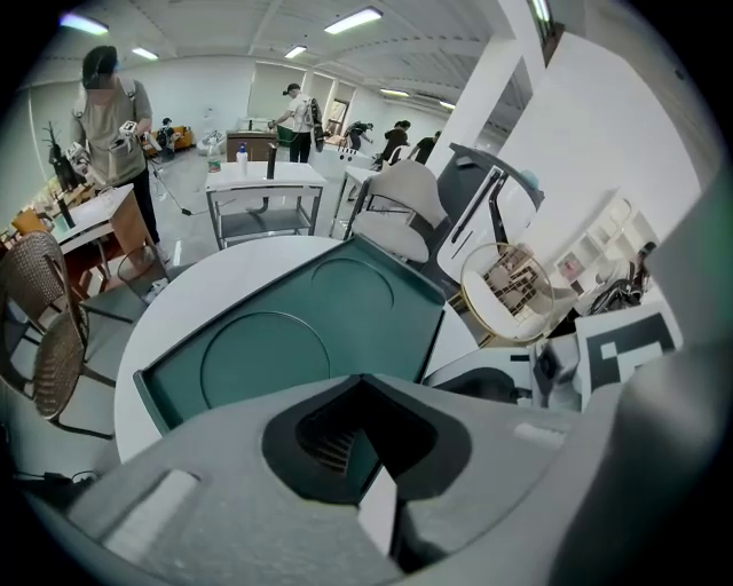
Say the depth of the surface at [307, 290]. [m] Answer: 0.143 m
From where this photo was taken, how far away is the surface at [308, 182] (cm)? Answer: 94.4 cm
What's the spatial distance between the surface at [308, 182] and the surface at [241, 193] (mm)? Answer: 404 mm
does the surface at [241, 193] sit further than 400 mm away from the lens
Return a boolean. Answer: true
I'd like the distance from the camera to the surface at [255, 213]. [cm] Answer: 113.9 cm
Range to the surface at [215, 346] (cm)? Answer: 9.0 cm
